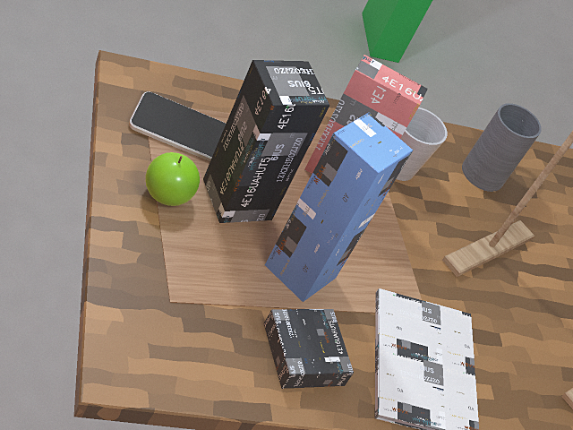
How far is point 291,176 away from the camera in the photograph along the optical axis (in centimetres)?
127.4

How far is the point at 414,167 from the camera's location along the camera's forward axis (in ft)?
4.741

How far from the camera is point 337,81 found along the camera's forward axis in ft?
9.876

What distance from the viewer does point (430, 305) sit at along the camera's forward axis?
1318mm

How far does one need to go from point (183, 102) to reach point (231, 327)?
14.06 inches

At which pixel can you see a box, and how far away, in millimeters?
[264, 140], 1204 millimeters

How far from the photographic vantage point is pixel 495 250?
1.422 meters

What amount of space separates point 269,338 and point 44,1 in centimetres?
185.6

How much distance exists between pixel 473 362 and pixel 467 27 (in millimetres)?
2299

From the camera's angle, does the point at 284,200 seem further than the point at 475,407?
Yes

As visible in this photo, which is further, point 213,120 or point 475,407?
point 213,120

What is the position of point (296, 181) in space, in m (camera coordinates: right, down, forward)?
(0.013, -0.044, 1.396)

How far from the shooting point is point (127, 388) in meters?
1.111

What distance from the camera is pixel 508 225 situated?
1391 mm

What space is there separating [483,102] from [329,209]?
6.904 ft

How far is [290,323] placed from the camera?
1.201 m

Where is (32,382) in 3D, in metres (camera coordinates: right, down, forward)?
(-0.490, 0.324, 2.077)

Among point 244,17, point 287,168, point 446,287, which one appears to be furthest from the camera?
point 244,17
